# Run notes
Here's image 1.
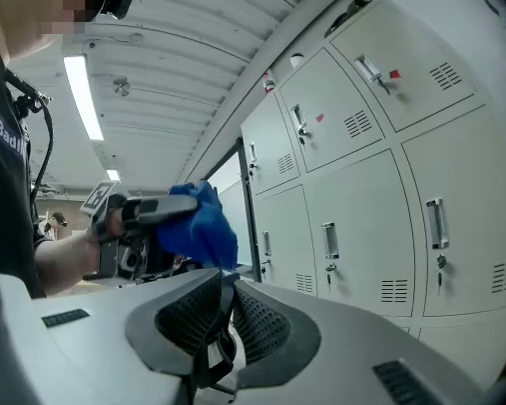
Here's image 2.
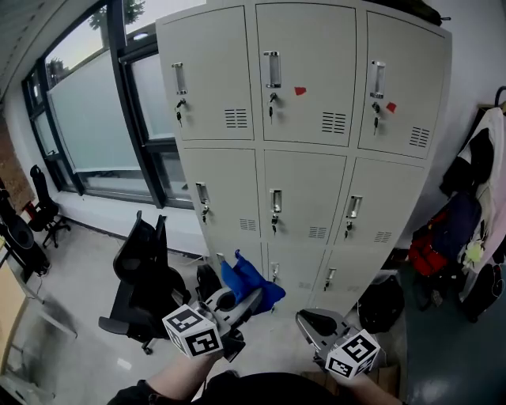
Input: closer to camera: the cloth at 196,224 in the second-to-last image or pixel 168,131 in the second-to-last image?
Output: The cloth at 196,224 in the second-to-last image
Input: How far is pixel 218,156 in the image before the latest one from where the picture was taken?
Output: 8.7ft
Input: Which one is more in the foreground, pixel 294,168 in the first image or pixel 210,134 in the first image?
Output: Pixel 294,168 in the first image
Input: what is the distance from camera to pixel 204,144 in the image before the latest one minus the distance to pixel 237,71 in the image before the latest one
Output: 3.3ft
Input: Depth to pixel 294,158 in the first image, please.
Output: 1.8ft
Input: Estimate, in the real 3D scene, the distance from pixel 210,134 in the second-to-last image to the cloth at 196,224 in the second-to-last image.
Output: 7.8ft
